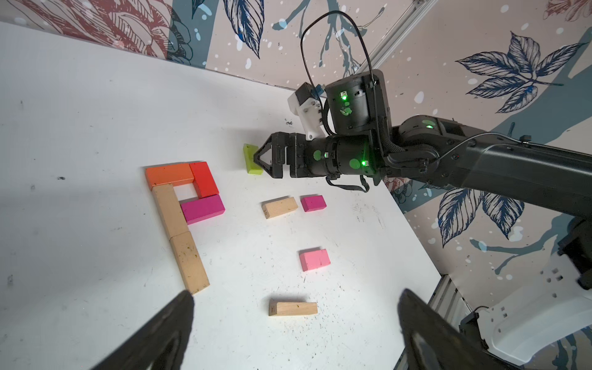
> If the end effector travels 200 millimeters straight along where it's pointed, does it stop short of the magenta block at x=313, y=203?
yes
> How far does the arm still need to advance before the fingertips are even with the orange block at x=173, y=174?
227 millimeters
> Is the gripper more to the left than the orange block at x=173, y=174 is?
no
